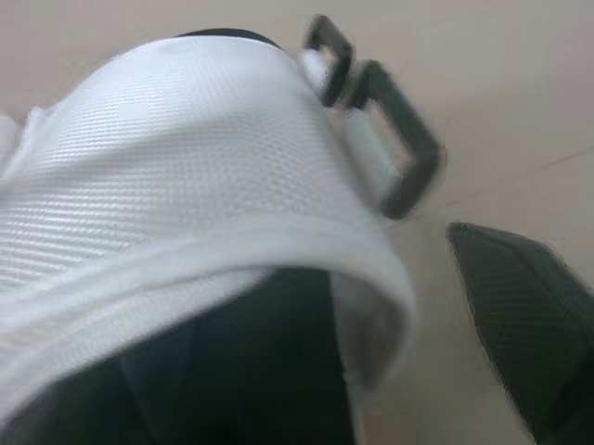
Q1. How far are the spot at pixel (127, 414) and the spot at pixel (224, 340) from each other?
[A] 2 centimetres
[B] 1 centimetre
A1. [A] 2 centimetres

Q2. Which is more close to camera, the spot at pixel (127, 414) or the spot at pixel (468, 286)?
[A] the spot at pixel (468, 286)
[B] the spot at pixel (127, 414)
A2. [B] the spot at pixel (127, 414)

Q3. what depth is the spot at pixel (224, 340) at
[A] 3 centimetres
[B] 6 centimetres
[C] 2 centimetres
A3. [B] 6 centimetres

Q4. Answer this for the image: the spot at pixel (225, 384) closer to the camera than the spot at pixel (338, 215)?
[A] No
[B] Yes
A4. [B] Yes

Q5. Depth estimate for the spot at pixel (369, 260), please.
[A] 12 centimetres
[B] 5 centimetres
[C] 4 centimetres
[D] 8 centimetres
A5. [D] 8 centimetres

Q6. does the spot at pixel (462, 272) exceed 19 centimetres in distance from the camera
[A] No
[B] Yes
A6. [A] No

